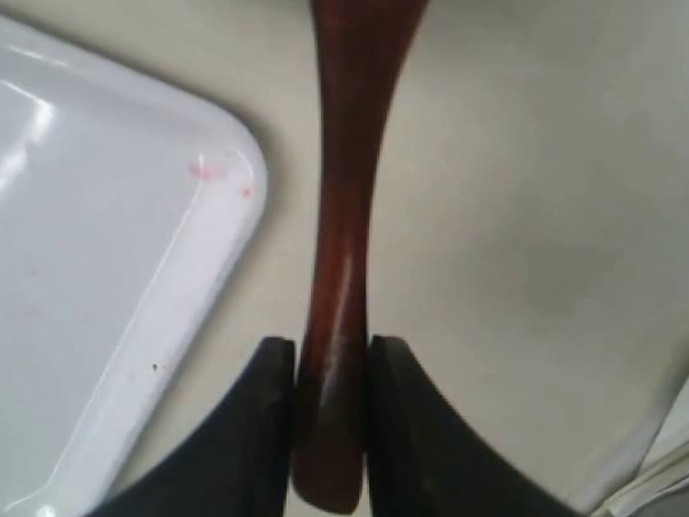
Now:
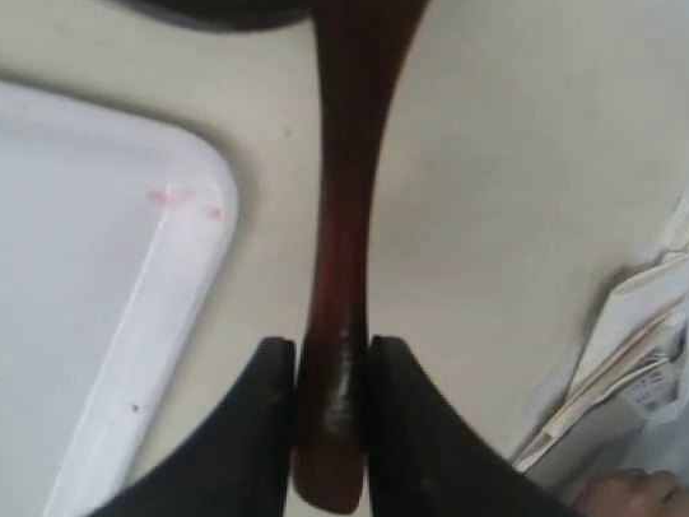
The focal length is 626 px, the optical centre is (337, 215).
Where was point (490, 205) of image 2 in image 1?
[551, 241]
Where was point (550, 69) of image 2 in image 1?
[629, 105]
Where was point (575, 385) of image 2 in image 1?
[648, 462]
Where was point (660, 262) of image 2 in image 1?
out of view
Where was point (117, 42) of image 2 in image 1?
[168, 20]
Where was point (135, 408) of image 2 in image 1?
[154, 367]
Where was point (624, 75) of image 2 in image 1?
out of view
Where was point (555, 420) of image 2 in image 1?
[621, 497]
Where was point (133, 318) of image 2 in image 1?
[161, 282]
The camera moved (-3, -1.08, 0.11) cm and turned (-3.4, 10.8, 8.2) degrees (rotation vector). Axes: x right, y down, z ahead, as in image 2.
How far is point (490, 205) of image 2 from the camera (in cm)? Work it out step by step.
Match in image 1: (551, 241)
Lens distortion: small
Corrected for the turn = (551, 241) rotated by (3.4, -10.8, -8.2) degrees = (425, 182)
Disparity in x = 425 − 490 = -65 px
Pixels from centre = 425 − 337 = 88 px
Depth = (focal length × move right − pixels from centre × move ahead) / disparity = (626 × (-3) − 88 × 0.11) / (-65) = (-1878 − 9.68) / (-65) = -1887.68 / (-65) = 29.0 cm
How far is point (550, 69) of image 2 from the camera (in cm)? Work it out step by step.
Match in image 1: (629, 105)
Lens distortion: small
Corrected for the turn = (629, 105) rotated by (3.4, -10.8, -8.2) degrees = (479, 44)
Disparity in x = 479 − 550 = -71 px
Pixels from centre = 479 − 337 = 142 px
Depth = (focal length × move right − pixels from centre × move ahead) / disparity = (626 × (-3) − 142 × 0.11) / (-71) = (-1878 − 15.62) / (-71) = -1893.62 / (-71) = 26.7 cm
